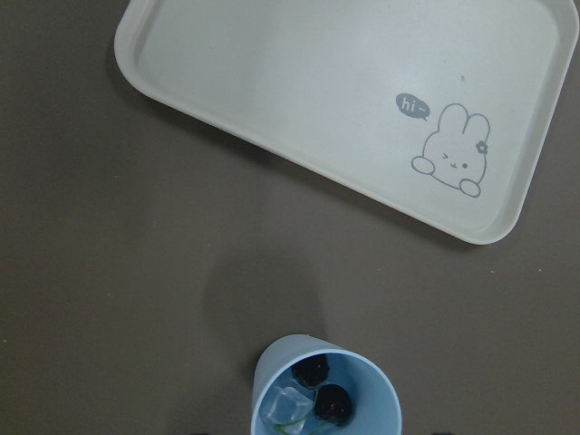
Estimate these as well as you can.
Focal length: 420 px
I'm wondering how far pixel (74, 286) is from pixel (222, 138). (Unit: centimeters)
13.5 centimeters

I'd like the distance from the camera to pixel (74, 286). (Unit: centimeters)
26.6 centimeters

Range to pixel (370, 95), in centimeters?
30.9 centimeters

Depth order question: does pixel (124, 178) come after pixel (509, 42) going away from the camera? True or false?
false

